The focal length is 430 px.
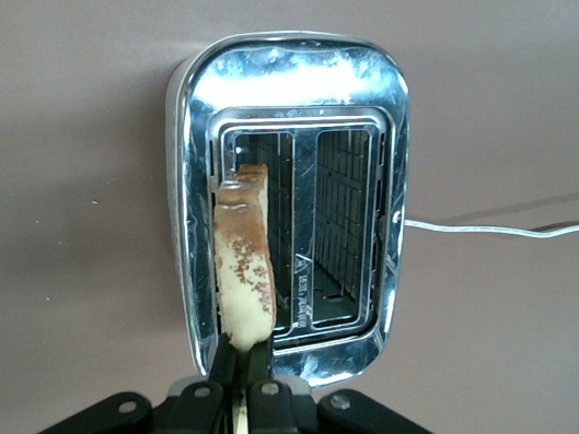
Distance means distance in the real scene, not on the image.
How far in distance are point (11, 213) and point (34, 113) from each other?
0.095 m

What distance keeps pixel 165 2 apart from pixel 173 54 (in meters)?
0.044

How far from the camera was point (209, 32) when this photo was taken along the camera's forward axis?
38.4cm

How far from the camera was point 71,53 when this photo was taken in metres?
0.354

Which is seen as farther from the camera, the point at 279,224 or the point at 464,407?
the point at 464,407

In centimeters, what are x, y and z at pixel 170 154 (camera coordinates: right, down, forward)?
(-7.6, -4.0, 26.6)

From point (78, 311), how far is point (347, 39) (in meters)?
0.363

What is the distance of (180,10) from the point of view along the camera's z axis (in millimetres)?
371

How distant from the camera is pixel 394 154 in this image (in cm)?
28.0

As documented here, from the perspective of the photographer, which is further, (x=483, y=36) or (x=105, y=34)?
(x=483, y=36)

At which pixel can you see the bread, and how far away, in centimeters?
[242,267], 14.4 centimeters

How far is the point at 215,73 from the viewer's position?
22.7cm

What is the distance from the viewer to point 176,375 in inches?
18.87

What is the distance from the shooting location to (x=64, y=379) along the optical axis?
17.28 inches

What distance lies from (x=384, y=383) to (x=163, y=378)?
0.294m

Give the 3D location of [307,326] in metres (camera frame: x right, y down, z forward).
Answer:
(0.012, 0.076, 0.300)

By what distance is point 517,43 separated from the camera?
0.492 metres

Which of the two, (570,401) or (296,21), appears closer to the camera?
(296,21)
